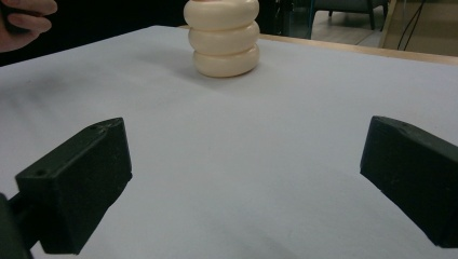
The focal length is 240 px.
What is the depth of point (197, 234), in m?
0.149
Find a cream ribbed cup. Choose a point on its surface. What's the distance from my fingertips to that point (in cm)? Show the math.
Where the fingertips would meet: at (247, 143), depth ≈ 11.2 cm
Cream ribbed cup: at (220, 37), depth ≈ 30.2 cm
Forward = object depth − fingertip depth = 30.2 − 11.2 = 19.0 cm
Right of the fingertips ≈ -1.9 cm
Down from the fingertips ≈ -12.6 cm
Distance = √(forward² + right² + down²) = √(19.0² + (-1.9)² + (-12.6)²) = 22.9 cm
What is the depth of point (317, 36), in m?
2.772
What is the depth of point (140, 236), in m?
0.151
